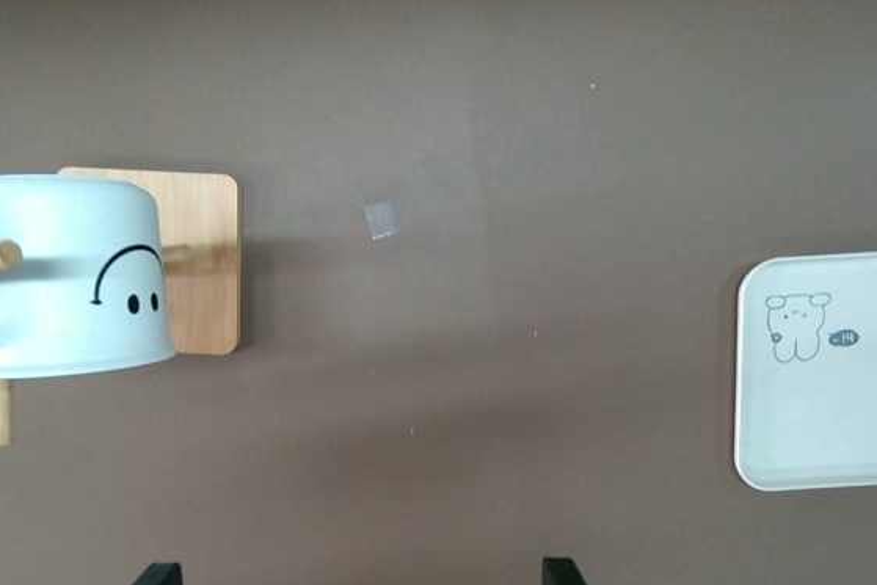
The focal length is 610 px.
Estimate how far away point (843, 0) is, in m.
0.513
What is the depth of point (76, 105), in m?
0.525
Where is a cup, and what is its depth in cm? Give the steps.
Position in the image: (80, 306)
Edge pixels: (24, 174), (38, 377)
Apparent size = sqrt((38 - 24)^2 + (377 - 174)^2) = 203 px
Real size ≈ 8.7 cm
Depth = focal length * real size / apparent size = 610 * 8.7 / 203 = 26.1 cm
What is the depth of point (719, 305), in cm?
55.2
